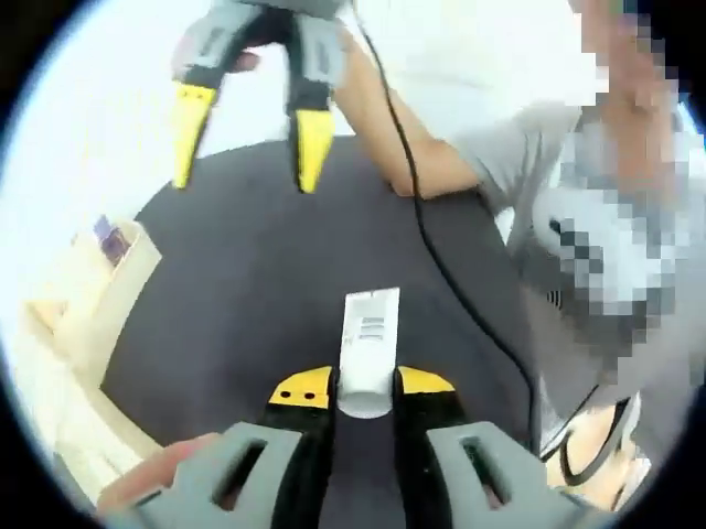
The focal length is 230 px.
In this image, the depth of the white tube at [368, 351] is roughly 0.116 m.
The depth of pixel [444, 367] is 0.156 m.
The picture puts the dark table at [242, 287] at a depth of 0.213 m.
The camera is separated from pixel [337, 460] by 0.115 m.
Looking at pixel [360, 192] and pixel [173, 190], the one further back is pixel [173, 190].
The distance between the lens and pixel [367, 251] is 0.237 m.
